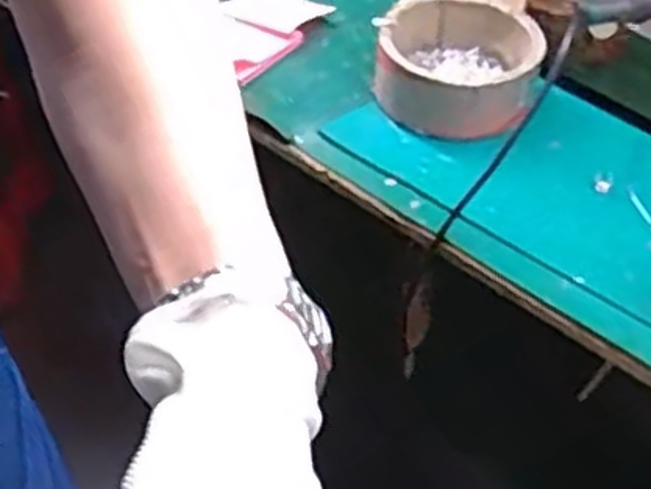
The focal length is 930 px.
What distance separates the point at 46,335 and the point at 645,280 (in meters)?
0.473

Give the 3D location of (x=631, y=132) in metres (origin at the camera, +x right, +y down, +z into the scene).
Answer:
(0.234, -0.084, 0.748)

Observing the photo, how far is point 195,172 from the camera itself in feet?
0.965

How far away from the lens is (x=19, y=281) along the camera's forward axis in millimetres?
775

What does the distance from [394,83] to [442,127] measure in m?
0.060

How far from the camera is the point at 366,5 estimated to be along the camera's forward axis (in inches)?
35.30

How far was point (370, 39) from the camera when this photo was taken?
2.790 feet

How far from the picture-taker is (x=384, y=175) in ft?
2.341

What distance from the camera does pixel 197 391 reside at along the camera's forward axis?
241 mm

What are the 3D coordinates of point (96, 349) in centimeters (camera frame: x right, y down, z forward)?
(-19.5, 8.9, 77.9)

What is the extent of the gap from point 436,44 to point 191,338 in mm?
621

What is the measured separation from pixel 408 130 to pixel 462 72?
9.4cm

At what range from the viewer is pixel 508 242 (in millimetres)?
663

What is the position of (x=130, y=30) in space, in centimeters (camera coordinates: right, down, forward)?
(-6.6, -7.1, 32.1)

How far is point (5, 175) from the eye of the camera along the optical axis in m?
0.775

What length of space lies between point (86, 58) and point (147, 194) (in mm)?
65

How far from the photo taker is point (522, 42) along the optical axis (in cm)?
79.2

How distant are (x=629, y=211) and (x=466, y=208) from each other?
11.8 cm
